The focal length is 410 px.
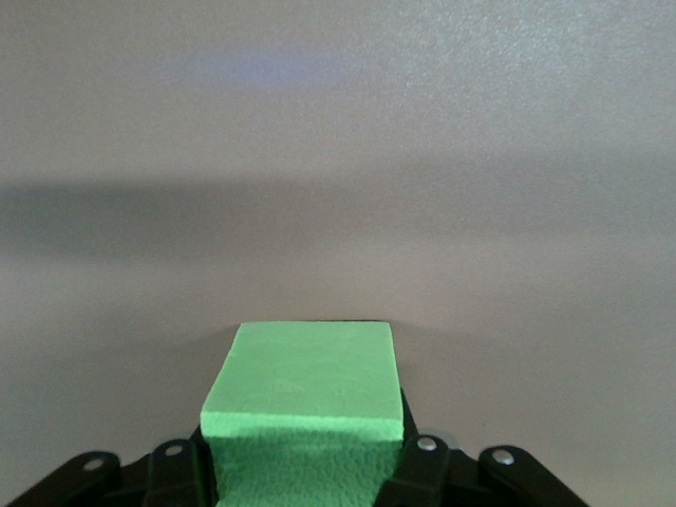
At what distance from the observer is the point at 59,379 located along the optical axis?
168mm

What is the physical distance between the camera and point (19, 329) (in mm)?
162

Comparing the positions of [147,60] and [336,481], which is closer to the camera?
[336,481]

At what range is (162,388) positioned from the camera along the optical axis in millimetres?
167

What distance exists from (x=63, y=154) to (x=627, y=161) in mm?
206

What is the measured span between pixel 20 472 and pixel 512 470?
20.8 centimetres

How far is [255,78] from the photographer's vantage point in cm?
13.9

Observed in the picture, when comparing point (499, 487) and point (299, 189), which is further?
point (299, 189)

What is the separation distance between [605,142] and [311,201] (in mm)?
110

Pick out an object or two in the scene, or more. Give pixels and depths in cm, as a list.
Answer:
- green block [304, 396]: 11.9 cm

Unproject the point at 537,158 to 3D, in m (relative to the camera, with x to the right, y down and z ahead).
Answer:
(0.073, -0.036, 0.150)

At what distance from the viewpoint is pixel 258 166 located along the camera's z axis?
0.15 metres

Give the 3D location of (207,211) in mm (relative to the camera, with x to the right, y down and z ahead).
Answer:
(-49, -16, 150)

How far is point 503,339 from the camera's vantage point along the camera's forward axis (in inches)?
6.73

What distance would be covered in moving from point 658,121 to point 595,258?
54 millimetres

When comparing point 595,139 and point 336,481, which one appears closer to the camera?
point 336,481

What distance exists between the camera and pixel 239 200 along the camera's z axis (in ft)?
0.49

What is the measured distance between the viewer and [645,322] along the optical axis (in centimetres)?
17.1
